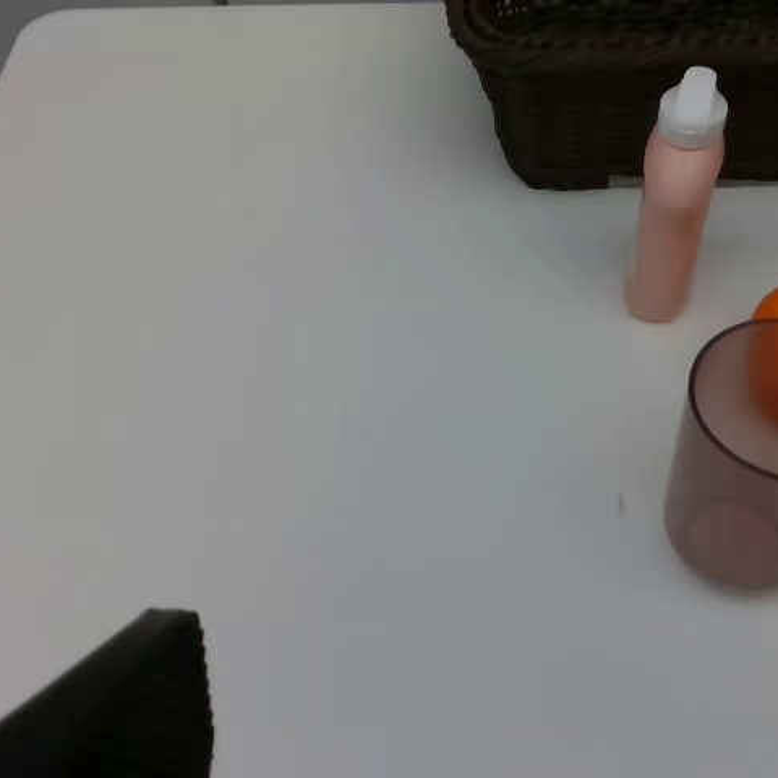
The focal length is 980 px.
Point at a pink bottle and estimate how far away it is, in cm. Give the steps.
Pixel: (686, 145)
Endpoints: (644, 186), (709, 202)
Span in the image = sqrt((709 - 644)^2 + (202 - 186)^2) = 67 px
True span: about 2.9 cm
Distance from the camera = focal length * true span / span in the image = 980 * 2.9 / 67 = 42.4 cm
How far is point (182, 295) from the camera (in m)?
0.495
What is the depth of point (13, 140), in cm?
56.1
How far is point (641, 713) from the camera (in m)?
0.375
